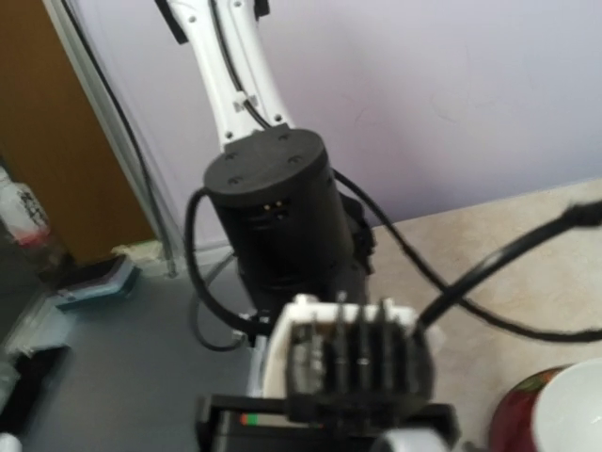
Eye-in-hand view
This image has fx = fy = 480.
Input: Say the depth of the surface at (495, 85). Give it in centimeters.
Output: I'd say 61.5 centimetres.
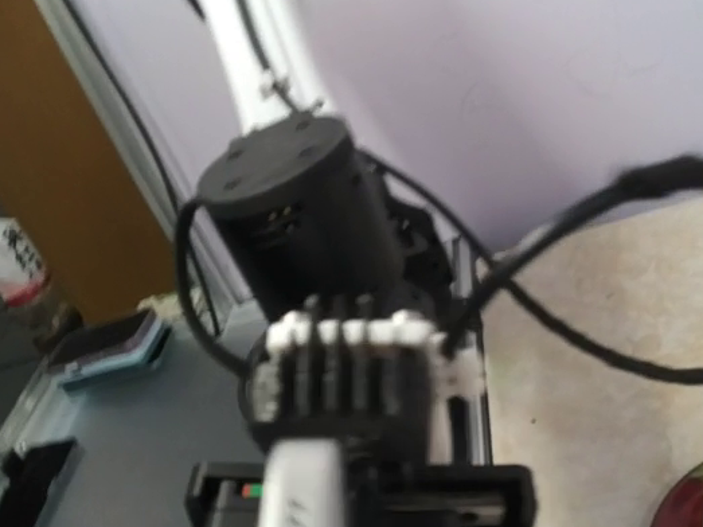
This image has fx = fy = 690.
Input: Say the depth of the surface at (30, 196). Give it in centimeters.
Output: I'd say 143.8 centimetres.
